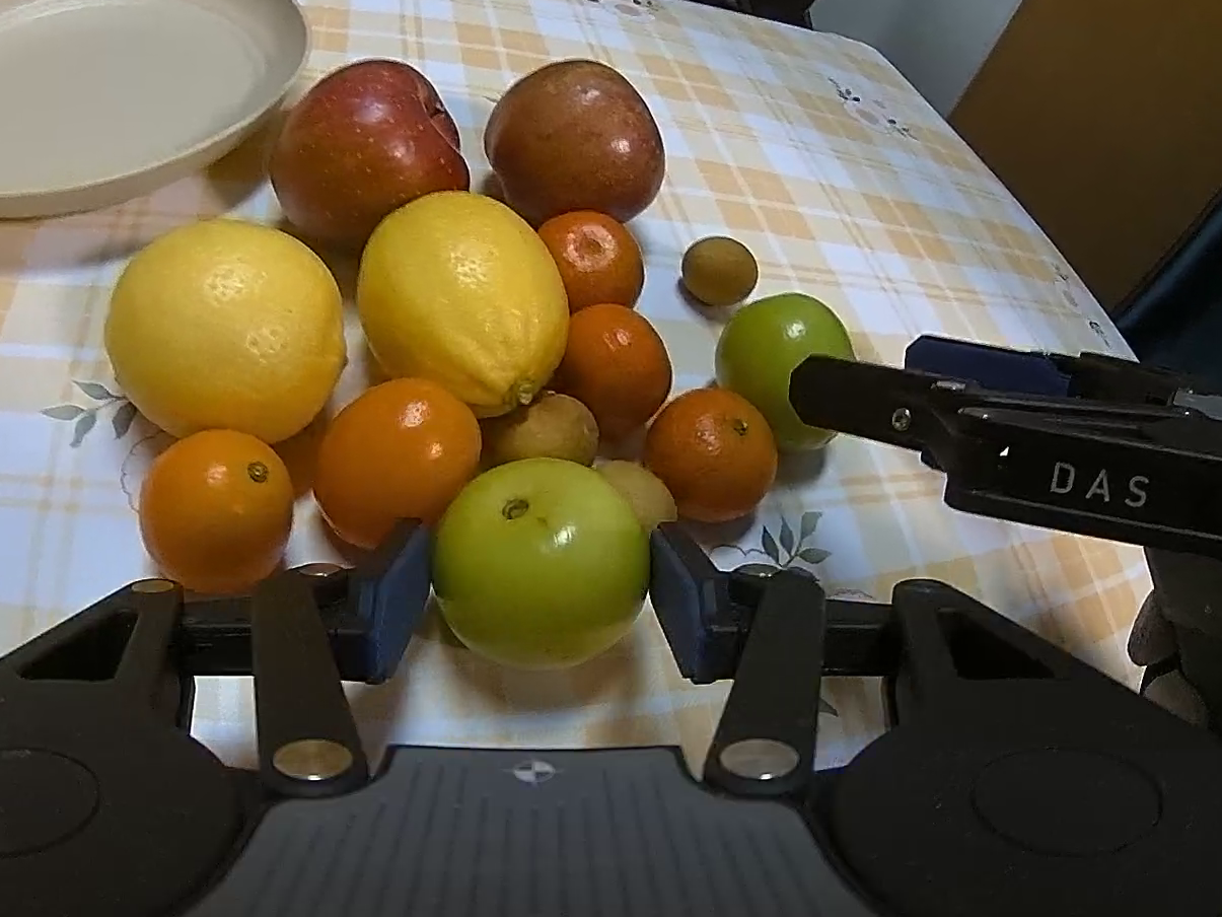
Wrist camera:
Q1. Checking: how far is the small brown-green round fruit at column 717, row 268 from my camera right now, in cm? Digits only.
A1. 26.6

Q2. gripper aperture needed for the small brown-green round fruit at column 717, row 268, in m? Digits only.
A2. 0.029

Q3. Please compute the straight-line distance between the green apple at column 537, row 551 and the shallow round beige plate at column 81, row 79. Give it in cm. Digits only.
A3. 27.4

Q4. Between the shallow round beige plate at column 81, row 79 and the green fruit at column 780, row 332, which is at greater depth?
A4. shallow round beige plate

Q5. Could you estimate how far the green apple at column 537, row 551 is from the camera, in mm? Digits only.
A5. 136

